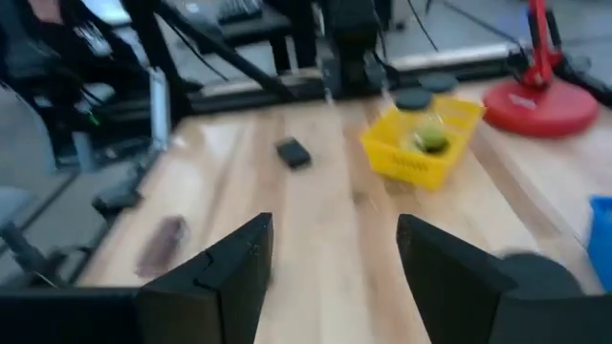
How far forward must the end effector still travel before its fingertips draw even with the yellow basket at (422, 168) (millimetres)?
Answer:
~253 mm.
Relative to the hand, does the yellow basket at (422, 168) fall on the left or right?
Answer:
Right.
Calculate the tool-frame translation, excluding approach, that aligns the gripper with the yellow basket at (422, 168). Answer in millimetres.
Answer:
126 mm to the right, then 67 mm down.
